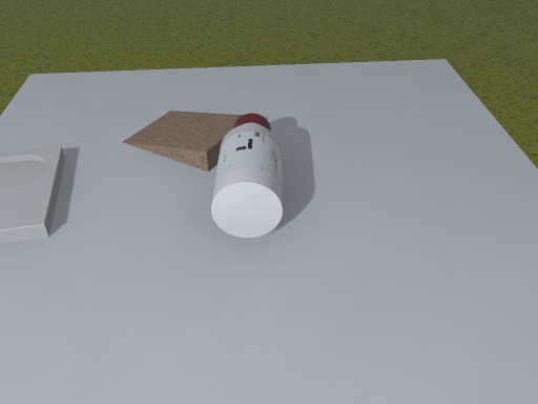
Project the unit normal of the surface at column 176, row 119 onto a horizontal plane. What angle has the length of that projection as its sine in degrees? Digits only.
12
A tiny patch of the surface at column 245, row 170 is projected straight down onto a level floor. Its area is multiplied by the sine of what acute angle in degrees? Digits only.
88
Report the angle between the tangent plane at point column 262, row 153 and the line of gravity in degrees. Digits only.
65
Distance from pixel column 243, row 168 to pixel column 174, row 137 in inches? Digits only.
4.9
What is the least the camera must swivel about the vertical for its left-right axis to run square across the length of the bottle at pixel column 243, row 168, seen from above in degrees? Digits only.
1
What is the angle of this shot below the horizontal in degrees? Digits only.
38
